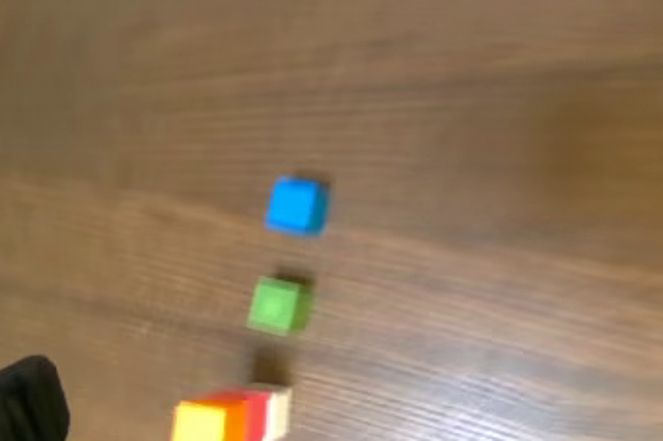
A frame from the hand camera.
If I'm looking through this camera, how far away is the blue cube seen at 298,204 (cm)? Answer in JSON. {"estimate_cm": 37.3}
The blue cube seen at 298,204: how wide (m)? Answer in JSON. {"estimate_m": 0.034}
